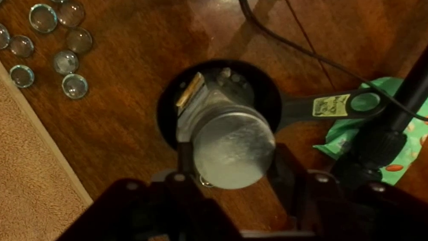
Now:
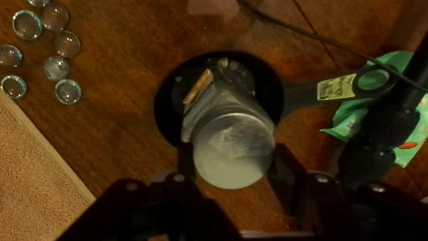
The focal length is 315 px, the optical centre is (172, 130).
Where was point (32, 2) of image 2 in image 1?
out of view
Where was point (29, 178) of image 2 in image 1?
[24, 169]
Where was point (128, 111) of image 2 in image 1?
[130, 111]
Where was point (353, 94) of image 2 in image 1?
[346, 113]
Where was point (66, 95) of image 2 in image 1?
[73, 89]
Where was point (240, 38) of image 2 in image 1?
[245, 51]
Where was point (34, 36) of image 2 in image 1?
[49, 29]
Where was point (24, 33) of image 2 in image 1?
[39, 25]
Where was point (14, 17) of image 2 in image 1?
[31, 9]
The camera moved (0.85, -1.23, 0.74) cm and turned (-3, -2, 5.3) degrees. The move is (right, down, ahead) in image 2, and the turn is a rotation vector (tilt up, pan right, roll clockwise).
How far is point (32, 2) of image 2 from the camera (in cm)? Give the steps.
Same point in image 1: out of view, so can't triangulate
Depth by eye ≈ 22.8 cm
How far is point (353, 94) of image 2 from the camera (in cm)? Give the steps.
Same point in image 1: (346, 113)
Lens distortion: small
Corrected for the turn = (346, 113) rotated by (3, 2, -5.3) degrees = (358, 79)
Shift in y = 79 - 94 = -15 px
Pixels from centre = 79 - 130 = -51 px
Depth = (focal length * move down - pixels from centre * move ahead) / shift = (315 * (-1.23) - (-51) * 0.74) / (-15) = (-387.45 - (-37.74)) / (-15) = -349.71 / (-15) = 23.3 cm
